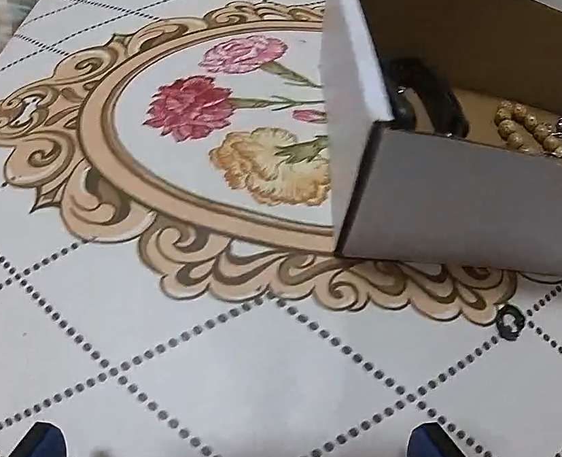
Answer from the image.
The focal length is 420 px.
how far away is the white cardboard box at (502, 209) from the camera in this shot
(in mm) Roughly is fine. Somewhere near 124mm.
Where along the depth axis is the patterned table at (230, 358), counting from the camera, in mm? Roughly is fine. 137mm or so.
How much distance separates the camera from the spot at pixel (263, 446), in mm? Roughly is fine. The camera is 122mm from the spot at pixel (263, 446).
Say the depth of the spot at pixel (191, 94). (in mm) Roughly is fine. About 205mm from the camera.
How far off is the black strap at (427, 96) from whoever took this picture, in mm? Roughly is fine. About 199mm from the camera.
